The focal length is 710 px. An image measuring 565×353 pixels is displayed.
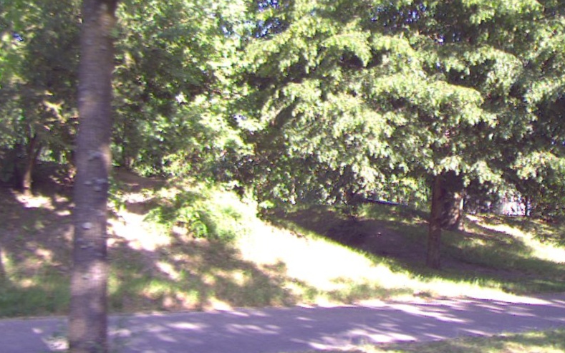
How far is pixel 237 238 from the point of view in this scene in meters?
14.3

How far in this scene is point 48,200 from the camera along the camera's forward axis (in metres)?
13.9

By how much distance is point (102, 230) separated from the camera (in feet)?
19.7

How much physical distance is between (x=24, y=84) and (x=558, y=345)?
9366 millimetres

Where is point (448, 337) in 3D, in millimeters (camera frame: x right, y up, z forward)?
(2214, -2060, 9149)

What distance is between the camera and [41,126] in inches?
456

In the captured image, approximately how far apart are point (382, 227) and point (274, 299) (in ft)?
39.5

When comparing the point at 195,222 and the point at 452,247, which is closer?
the point at 195,222

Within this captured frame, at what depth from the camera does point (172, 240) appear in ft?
44.7

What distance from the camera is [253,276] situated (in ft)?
43.1

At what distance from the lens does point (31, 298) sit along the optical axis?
1067 centimetres

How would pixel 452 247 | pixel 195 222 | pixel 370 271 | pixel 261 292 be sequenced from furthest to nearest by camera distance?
1. pixel 452 247
2. pixel 370 271
3. pixel 195 222
4. pixel 261 292

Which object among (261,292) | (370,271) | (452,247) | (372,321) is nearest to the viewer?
(372,321)

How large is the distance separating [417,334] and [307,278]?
14.7 feet

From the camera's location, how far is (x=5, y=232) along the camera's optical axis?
498 inches

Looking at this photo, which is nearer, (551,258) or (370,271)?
(370,271)

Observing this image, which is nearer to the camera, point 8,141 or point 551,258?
point 8,141

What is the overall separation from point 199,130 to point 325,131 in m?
2.72

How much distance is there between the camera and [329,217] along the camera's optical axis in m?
27.0

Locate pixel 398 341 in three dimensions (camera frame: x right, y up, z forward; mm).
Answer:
(1489, -2024, 8825)

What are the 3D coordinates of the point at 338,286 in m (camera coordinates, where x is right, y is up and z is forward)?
(1.10, -2.05, 13.50)

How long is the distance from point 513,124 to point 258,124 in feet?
17.0

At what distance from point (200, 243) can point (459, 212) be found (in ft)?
55.2
